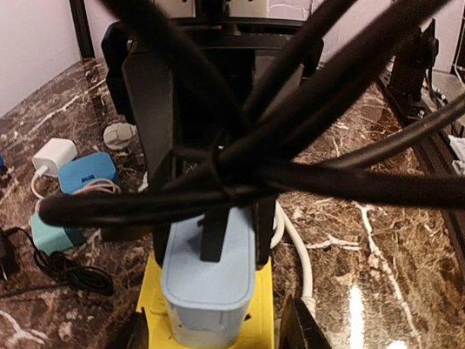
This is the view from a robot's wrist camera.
To narrow the gap to the pale-blue rounded plastic plug at pixel 206,290, which vertical direction should the gripper move in the picture?
[1] down [2] up
2

Is the claw currently positioned left of the yellow square plastic block at pixel 262,322?
[1] No [2] Yes
2

what's the camera-frame offset from the yellow square plastic block at pixel 262,322 to the pale-blue rounded plastic plug at pixel 206,290 (left/right, up/down, forward/back)?
[1] left 2 centimetres, up 3 centimetres and back 3 centimetres [2] left 2 centimetres, down 3 centimetres and back 3 centimetres [3] right 2 centimetres, up 3 centimetres and back 3 centimetres [4] right 2 centimetres, down 3 centimetres and back 3 centimetres
1

